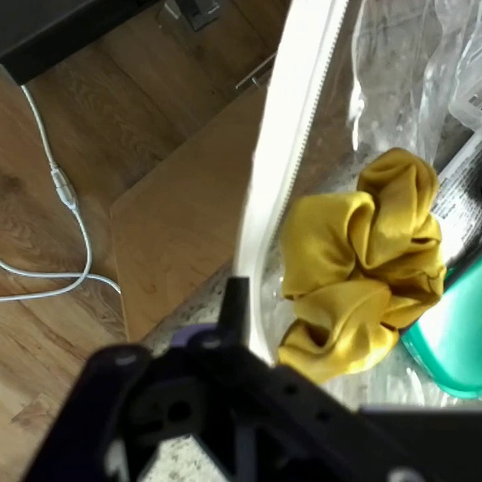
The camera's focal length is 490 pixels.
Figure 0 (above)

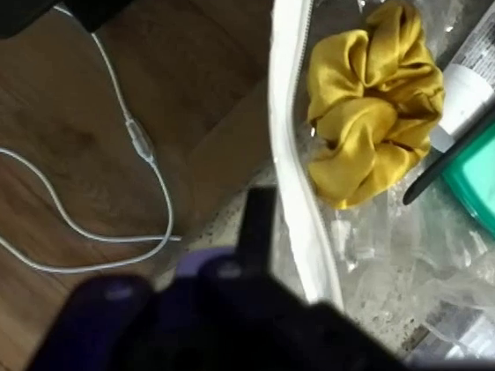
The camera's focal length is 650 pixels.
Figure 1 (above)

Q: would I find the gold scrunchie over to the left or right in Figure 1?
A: right
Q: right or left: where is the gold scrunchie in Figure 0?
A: right
